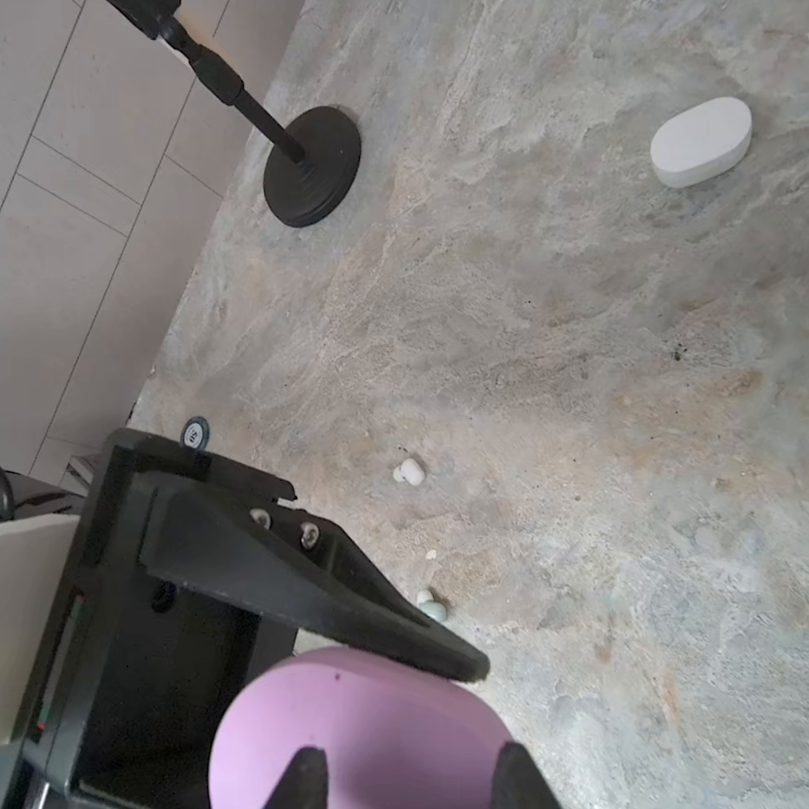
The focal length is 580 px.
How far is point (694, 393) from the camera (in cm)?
37.5
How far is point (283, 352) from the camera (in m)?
0.575
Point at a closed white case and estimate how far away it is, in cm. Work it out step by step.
Location: (701, 140)
Edges: (687, 109), (718, 175)
Span in pixels = √((718 − 687)² + (175 − 109)²) = 73 px
Actual span ≈ 4.6 cm
Distance from the camera = focal length × actual span ÷ span in pixels = 580 × 4.6 ÷ 73 = 36.5 cm
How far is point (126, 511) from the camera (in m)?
0.134
